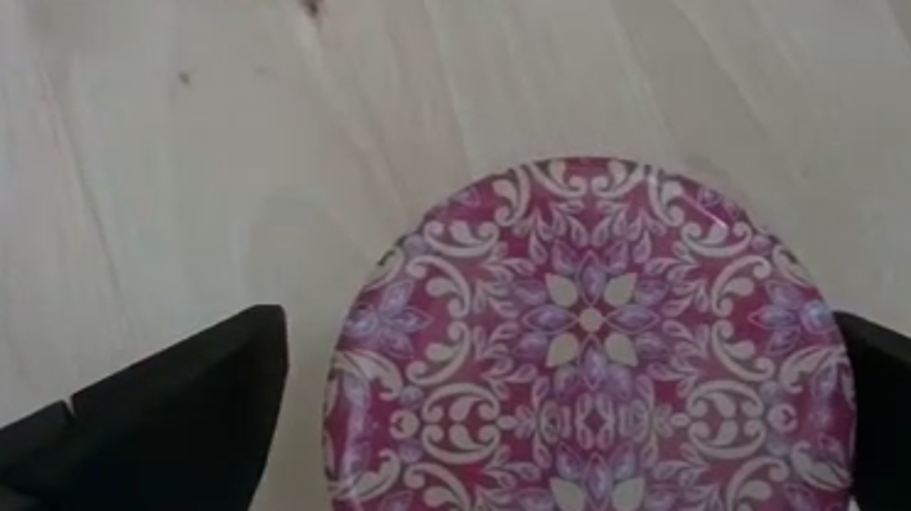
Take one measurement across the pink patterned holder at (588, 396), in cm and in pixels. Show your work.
Physical size ≈ 5.9 cm
Opposite edges: (327, 397), (850, 397)
Size in the image = 850 - 327 = 523 px
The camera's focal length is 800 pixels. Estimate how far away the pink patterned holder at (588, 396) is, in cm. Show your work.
Distance from the camera = focal length × physical size / size in the image = 800 × 5.9 / 523 = 9.0 cm
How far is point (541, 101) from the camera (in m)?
0.150
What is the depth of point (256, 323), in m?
0.098
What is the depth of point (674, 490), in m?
0.086
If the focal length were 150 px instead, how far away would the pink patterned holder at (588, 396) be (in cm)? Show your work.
Distance from the camera = focal length × physical size / size in the image = 150 × 5.9 / 523 = 1.7 cm
